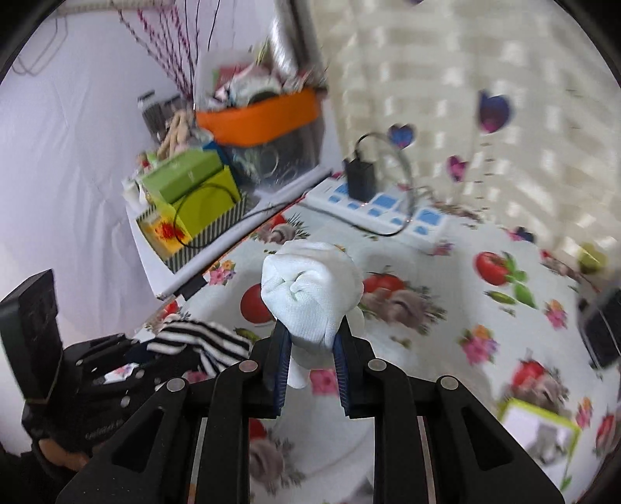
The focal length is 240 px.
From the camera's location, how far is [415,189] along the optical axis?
0.41m

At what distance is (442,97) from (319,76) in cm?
24.5

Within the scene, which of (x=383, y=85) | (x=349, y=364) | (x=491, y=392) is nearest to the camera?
(x=349, y=364)

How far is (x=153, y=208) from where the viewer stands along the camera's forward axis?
0.59m

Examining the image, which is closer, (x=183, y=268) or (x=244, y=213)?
(x=183, y=268)

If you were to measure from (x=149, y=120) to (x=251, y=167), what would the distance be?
0.60m

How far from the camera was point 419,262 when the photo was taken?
1.045 feet

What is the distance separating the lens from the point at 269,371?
7.6 centimetres

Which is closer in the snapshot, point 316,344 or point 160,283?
point 316,344

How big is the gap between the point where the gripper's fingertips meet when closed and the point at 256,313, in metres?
0.20

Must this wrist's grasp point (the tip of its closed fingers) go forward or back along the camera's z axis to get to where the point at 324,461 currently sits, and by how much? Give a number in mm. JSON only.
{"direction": "forward", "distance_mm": 46}

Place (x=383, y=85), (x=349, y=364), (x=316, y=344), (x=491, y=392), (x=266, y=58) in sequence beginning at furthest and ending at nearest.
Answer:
1. (x=266, y=58)
2. (x=383, y=85)
3. (x=491, y=392)
4. (x=316, y=344)
5. (x=349, y=364)

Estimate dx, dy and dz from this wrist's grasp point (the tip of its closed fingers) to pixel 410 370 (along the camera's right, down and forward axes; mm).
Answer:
(109, 84, 95)

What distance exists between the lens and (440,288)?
0.28 metres

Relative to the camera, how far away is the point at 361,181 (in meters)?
0.36

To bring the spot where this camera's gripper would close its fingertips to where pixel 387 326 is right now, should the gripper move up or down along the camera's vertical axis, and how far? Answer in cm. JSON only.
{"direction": "down", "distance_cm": 4.2}

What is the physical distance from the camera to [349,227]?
0.39 m

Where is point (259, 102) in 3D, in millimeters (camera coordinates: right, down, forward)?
(-90, -284, 356)

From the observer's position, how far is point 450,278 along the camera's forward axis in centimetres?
29.0

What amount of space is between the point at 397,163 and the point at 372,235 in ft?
0.52

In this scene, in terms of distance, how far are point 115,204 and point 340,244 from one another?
96.6cm

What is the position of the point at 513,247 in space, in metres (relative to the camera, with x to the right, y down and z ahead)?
(0.346, -0.021, 0.293)

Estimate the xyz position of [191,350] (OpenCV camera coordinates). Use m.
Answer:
(-0.079, 0.061, 0.139)

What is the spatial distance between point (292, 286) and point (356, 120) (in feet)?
1.44

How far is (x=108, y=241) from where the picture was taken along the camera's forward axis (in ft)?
2.56

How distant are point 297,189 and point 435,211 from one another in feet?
0.98
